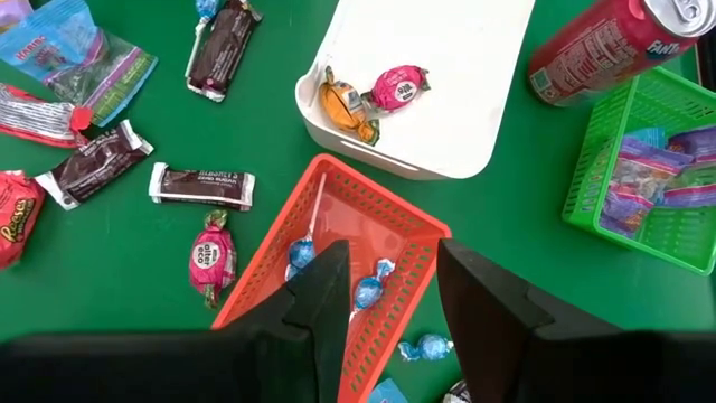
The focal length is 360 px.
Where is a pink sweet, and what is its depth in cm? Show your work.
Pixel: (213, 262)
Opposite edges: (212, 212), (212, 307)
Span in the image = 307 − 212 = 95 px
Real span ≈ 7.2 cm
Depth = focal length × real span / span in the image = 360 × 7.2 / 95 = 27.3 cm
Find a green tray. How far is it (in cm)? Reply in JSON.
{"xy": [657, 100], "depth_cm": 32.3}
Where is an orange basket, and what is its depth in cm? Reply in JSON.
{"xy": [366, 216], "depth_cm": 30.7}
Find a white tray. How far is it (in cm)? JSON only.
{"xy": [455, 37], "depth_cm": 33.1}
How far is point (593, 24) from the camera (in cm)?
26.1
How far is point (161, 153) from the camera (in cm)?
28.9
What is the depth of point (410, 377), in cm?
30.4
